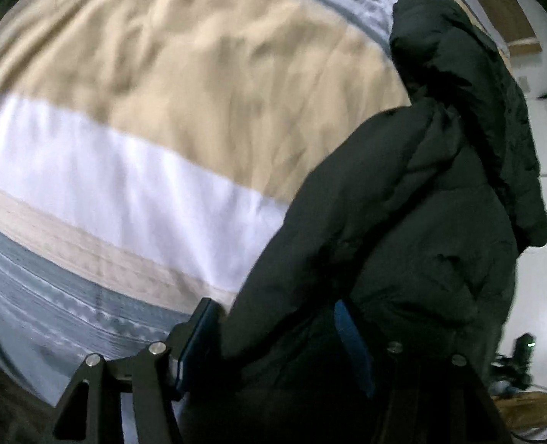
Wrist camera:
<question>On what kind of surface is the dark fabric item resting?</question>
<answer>It is resting on a striped cloth that resembles a bed cover.</answer>
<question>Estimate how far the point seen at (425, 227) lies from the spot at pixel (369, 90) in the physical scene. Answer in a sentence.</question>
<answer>That's roughly 4.9 inches.</answer>
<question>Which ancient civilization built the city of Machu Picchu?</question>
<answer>The Inca civilization</answer>
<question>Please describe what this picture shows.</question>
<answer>The picture shows a dark, crumpled garment or piece of fabric lying on striped cloth in beige, white and grey-blue, with parts of black grippers visible along the lower edge.</answer>
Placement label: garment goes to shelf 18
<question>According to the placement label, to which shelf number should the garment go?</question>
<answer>The garment should go to shelf 18.</answer>
